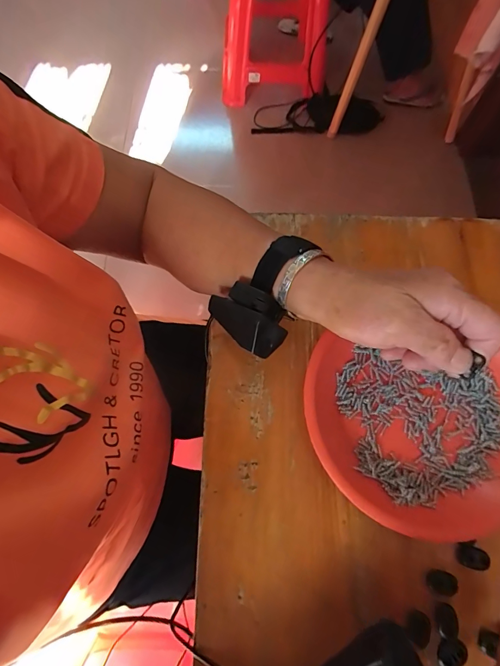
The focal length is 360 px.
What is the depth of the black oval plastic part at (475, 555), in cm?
28.3
